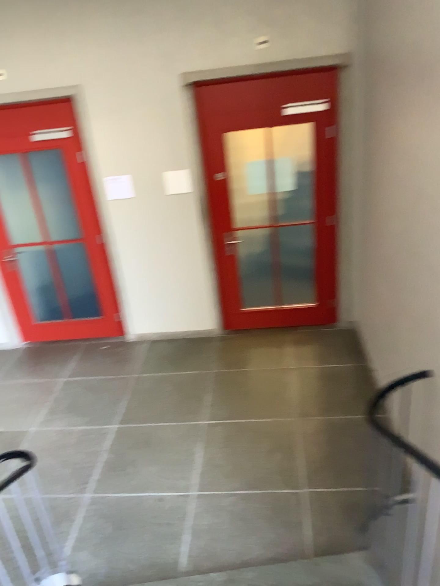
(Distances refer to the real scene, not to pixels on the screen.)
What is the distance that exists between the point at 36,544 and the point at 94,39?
3.65 m

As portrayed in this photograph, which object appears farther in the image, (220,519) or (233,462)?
(233,462)

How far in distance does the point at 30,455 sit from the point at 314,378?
248cm

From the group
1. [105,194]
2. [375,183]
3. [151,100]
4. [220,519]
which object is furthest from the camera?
[105,194]

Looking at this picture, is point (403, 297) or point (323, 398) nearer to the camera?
point (403, 297)

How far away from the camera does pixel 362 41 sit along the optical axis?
12.1 feet

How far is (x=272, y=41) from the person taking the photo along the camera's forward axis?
12.5ft

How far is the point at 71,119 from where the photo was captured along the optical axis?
4.24 metres

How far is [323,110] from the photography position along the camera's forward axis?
404cm

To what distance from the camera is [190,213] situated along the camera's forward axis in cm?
448

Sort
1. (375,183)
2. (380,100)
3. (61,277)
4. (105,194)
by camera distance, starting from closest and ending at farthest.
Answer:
(380,100) < (375,183) < (105,194) < (61,277)

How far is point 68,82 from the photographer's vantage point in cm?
405

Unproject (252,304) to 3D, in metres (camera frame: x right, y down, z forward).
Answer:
(0.32, 0.13, 4.94)

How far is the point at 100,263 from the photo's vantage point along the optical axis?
15.7ft

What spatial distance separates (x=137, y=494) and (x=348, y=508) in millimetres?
1359

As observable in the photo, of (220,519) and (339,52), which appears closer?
(220,519)

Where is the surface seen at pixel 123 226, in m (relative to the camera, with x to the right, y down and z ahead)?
(-0.91, -0.61, 4.57)

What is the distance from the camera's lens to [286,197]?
4.43m

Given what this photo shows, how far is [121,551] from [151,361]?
6.54 ft

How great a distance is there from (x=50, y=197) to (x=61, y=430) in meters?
2.15

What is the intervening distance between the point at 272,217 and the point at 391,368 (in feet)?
5.99

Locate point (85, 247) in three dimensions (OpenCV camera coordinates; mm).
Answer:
(-1322, -429, 4727)

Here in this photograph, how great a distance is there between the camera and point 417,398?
9.48 ft
